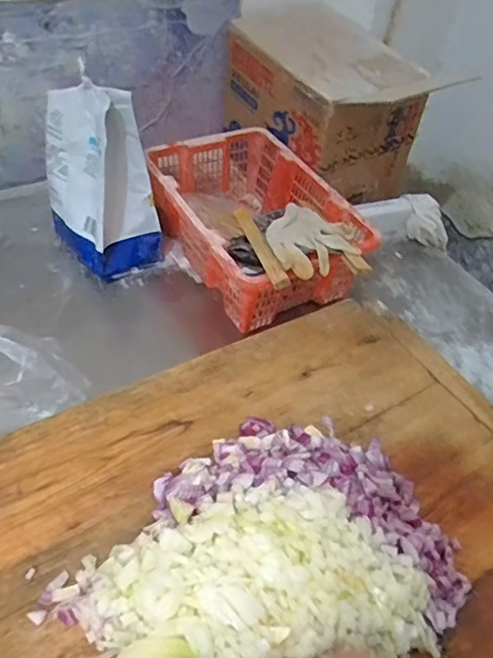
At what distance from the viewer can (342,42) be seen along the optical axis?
1002 mm

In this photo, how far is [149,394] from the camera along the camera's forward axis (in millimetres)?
644

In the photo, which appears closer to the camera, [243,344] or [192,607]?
[192,607]

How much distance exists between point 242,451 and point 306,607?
0.563 ft

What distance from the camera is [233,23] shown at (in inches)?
39.94

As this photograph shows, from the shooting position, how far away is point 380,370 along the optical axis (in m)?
0.72

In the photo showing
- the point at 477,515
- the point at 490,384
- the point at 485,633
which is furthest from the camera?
the point at 490,384

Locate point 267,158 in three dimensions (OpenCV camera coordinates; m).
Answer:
(0.038, -0.313, 1.010)

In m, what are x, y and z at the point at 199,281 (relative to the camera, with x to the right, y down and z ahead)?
(-0.077, -0.077, 0.896)

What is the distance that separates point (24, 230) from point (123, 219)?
0.21 m

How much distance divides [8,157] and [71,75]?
0.605 ft

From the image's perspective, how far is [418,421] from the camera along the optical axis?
66.7 cm

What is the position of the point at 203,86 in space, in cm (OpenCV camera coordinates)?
(-8.6, -48.0, 108.6)

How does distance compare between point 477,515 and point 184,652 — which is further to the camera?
point 477,515

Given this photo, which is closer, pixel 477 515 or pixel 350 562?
pixel 350 562

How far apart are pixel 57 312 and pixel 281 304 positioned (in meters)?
0.33

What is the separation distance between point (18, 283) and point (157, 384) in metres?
0.34

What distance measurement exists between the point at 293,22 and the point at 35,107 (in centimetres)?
48.7

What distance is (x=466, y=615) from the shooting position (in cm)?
51.6

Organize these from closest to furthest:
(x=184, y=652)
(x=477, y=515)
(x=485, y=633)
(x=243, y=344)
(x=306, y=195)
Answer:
(x=184, y=652) < (x=485, y=633) < (x=477, y=515) < (x=243, y=344) < (x=306, y=195)

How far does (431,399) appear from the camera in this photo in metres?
0.69

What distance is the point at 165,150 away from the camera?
3.053 ft

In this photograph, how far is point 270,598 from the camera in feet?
1.54
